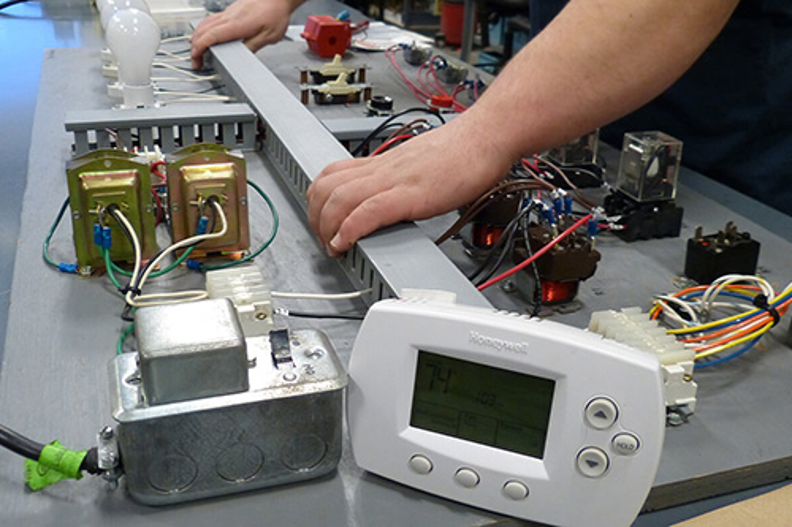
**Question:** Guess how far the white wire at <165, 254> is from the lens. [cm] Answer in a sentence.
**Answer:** From where the picture was taken, the white wire at <165, 254> is about 71.1 centimeters away.

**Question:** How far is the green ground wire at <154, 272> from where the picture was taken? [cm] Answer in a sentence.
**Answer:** Relative to the camera, the green ground wire at <154, 272> sits at a depth of 74.1 centimeters.

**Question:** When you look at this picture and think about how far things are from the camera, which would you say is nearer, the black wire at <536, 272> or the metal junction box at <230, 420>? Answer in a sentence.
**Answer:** The nearer to the camera, of the black wire at <536, 272> and the metal junction box at <230, 420>, is the metal junction box.

